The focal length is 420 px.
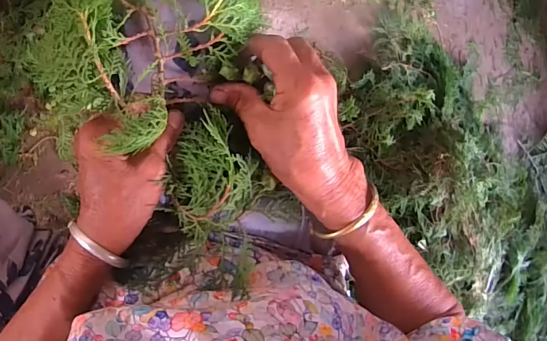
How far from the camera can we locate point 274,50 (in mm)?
286

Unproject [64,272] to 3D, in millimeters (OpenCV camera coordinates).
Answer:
(-144, 78, 270)

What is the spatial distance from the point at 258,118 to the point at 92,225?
0.141 meters

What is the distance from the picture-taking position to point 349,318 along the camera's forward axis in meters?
0.296

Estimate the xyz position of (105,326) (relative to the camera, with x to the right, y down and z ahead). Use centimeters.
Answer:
(-10.6, 11.0, 25.8)

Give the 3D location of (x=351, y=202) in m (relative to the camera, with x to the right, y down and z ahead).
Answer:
(0.060, 0.025, 0.315)

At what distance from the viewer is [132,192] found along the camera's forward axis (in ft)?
0.909

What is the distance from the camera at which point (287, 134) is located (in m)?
0.290

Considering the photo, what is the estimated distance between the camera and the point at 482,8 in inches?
37.72

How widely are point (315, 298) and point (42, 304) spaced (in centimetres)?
19.8

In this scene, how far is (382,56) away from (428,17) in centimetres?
18.4

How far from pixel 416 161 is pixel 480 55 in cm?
43.3

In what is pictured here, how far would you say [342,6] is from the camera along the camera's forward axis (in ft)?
2.715

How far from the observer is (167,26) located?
0.944 ft

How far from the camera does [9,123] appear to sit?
0.621 metres

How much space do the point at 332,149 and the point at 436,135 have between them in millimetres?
564

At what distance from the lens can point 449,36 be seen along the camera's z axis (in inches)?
36.00
